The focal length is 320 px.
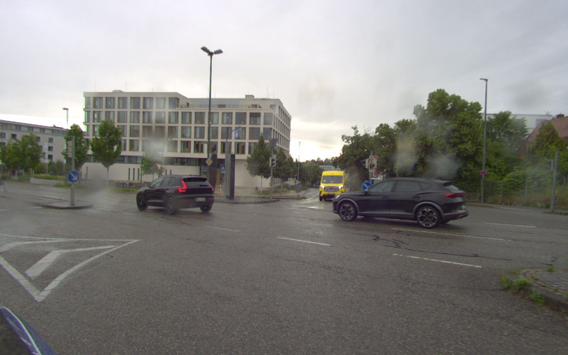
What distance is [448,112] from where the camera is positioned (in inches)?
1329

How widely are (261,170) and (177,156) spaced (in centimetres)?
4068

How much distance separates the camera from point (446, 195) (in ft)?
30.7

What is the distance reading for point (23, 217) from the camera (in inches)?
506

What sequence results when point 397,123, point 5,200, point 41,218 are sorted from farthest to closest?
point 397,123 > point 5,200 > point 41,218

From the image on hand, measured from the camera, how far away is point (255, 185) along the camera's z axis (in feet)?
239

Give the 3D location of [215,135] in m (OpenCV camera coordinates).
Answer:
(-15.65, -9.37, 73.78)

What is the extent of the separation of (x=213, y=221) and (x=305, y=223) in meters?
3.26

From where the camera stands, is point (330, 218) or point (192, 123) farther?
point (192, 123)

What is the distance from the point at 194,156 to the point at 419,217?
2730 inches

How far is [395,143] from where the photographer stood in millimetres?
48493

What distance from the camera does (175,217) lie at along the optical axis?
12.7 m

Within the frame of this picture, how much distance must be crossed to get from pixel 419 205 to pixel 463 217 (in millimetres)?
1198

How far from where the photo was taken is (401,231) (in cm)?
937

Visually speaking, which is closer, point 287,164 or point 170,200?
point 170,200

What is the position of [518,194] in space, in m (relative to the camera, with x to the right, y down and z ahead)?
(17.42, 1.22, 24.01)

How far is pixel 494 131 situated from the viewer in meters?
57.8

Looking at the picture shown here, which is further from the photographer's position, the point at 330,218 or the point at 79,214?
the point at 79,214

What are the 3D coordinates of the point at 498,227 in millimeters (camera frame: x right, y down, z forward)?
(6563, 1499, 9931)

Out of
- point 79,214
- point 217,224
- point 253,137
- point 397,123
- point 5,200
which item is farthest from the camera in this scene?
point 253,137

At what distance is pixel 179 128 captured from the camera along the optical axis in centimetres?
7477

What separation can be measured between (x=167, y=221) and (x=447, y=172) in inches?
1149

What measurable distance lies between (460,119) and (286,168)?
80.0ft
